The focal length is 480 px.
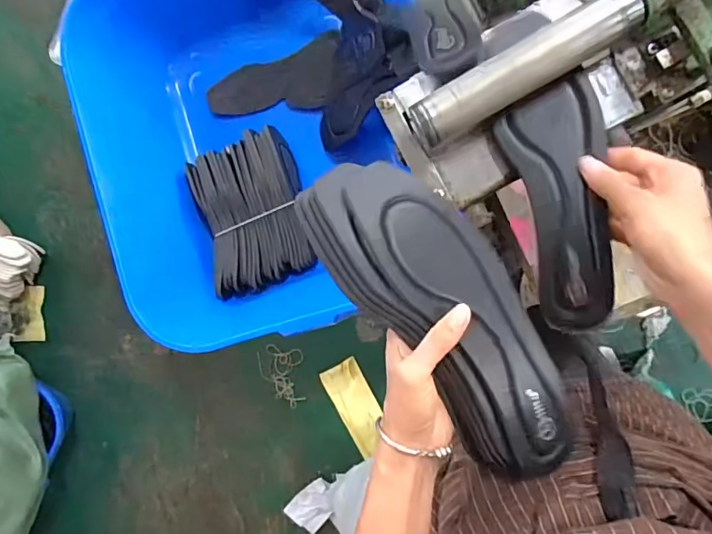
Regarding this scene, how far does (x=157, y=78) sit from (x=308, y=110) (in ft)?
0.85

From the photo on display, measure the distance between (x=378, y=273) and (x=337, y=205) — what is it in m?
0.06

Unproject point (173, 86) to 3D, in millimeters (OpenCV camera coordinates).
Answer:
(-315, -312, 834)

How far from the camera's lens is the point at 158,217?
78.0 centimetres

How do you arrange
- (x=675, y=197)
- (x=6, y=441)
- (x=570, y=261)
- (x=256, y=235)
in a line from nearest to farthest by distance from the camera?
(x=675, y=197)
(x=570, y=261)
(x=256, y=235)
(x=6, y=441)

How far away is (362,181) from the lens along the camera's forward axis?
33.7cm

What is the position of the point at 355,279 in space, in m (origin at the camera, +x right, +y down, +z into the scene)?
(0.000, 0.008, 0.331)

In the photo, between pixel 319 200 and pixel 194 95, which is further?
pixel 194 95

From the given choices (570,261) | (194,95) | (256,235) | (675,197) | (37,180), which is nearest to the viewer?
(675,197)

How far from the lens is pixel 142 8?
31.92 inches

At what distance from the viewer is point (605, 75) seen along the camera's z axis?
0.39 m

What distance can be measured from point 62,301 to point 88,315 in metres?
0.09

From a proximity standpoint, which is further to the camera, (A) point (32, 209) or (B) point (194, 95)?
(A) point (32, 209)

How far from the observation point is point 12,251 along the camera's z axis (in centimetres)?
140.5

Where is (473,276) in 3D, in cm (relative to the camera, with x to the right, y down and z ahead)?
(8.4, 0.7, 34.6)

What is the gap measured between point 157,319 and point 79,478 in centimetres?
108.9

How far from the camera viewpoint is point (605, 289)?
374 millimetres

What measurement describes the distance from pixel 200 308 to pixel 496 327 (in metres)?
0.56

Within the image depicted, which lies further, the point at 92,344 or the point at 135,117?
the point at 92,344

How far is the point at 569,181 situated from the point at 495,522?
0.873 feet

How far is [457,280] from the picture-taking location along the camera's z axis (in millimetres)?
340

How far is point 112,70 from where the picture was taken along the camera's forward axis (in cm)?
77.4

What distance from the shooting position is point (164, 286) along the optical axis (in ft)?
2.50
